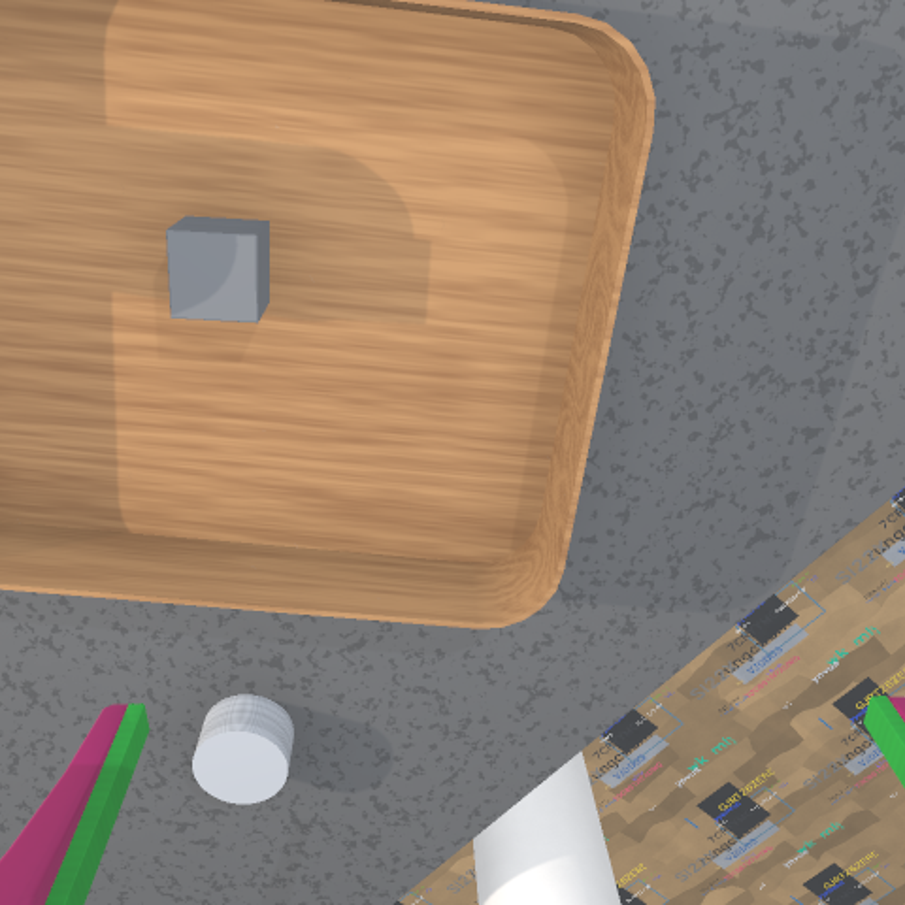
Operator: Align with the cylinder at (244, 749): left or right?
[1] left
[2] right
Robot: [1]
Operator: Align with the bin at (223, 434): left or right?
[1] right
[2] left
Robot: [2]
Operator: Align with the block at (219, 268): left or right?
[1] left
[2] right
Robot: [1]
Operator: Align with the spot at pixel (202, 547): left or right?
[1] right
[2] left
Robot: [2]
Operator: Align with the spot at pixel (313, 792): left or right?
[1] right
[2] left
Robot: [2]
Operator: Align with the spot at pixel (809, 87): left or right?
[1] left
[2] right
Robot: [2]
